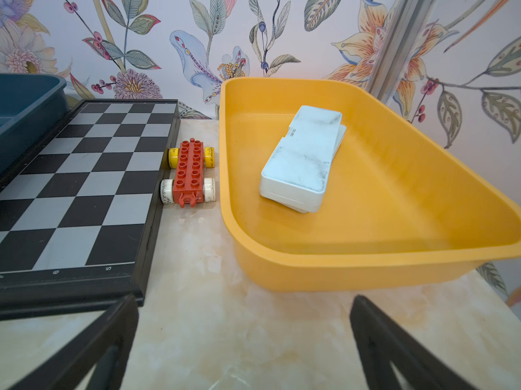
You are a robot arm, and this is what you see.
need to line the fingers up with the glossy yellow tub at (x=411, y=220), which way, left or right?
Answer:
right
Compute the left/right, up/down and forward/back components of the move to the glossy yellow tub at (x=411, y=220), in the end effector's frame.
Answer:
right 0.195 metres, down 0.060 metres and forward 0.153 metres
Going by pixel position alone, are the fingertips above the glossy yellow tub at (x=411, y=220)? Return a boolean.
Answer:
false
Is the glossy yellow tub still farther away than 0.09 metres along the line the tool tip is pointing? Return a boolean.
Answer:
true
